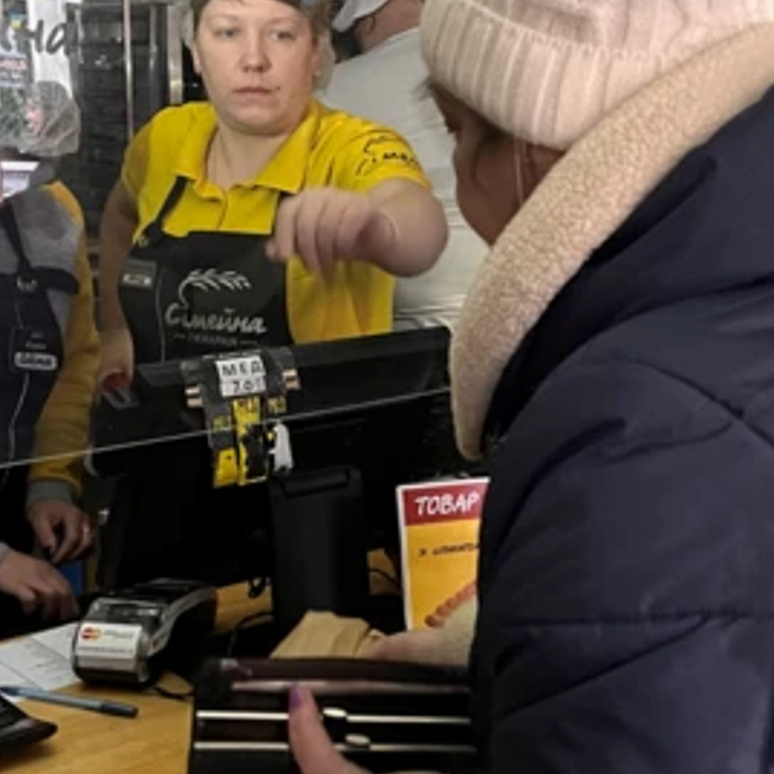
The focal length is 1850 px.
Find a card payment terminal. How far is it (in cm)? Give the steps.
Location: (142, 633)
Endpoints: (73, 662), (215, 602)
Size in pixels = √((215 - 73)² + (662 - 602)²) = 154 px
Real size ≈ 13.2 cm
Distance from the camera = focal length × real size / size in pixels = 1850 × 13.2 / 154 = 158.6 cm
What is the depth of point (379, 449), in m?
1.835
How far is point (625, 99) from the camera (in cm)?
117.6
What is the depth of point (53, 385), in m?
1.721
